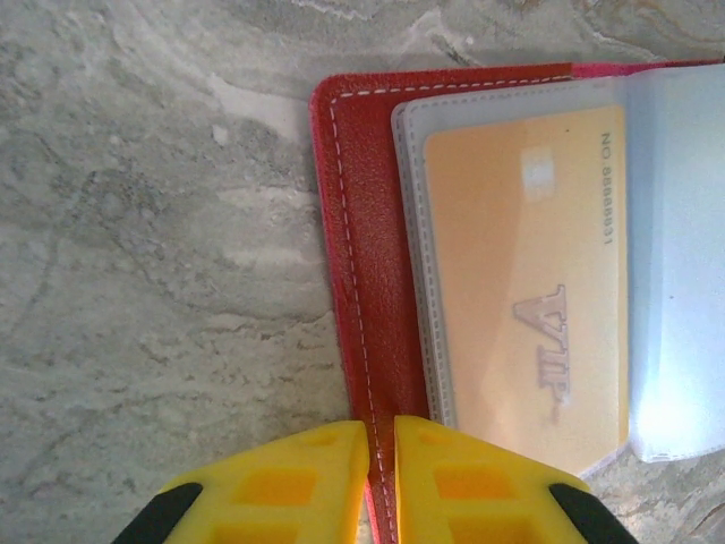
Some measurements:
Q1. closer to camera: the spot at pixel (605, 223) or the spot at pixel (184, 185)?
A1. the spot at pixel (184, 185)

Q2. What's the z-distance of the spot at pixel (84, 321) from the camera?
A2. 6.6 cm

Q3. From where this photo was taken, how far away is the spot at pixel (205, 228)?
A3. 7.1 cm

Q4. what depth is the spot at pixel (352, 166) at
A4. 7.7 cm

Q5. Is the spot at pixel (2, 193) nearer than 3.1 cm to the camera or not? Reply YES or NO.
A5. NO

Q6. What's the spatial distance between the spot at pixel (605, 223) and the spot at pixel (184, 185)?
A6. 8.7 cm

